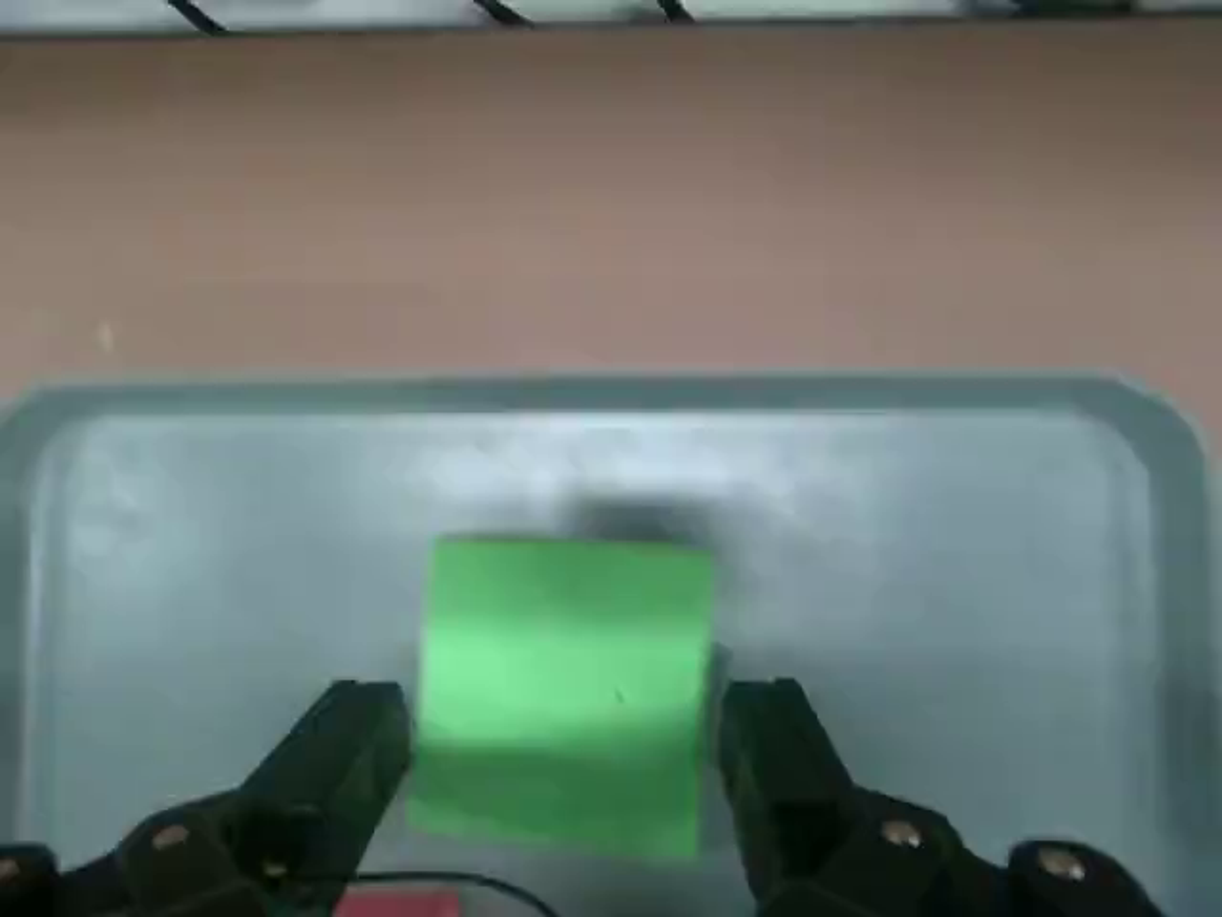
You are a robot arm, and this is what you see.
Input: What width must the gripper clear to close on the small green foam cube?
Output: To fit around the small green foam cube, the fingers should spread 5.8 cm.
Input: Which of the flat gray tray and the small green foam cube is the camera farther from?
Output: When the flat gray tray and the small green foam cube are compared by camera distance, the farther is the flat gray tray.
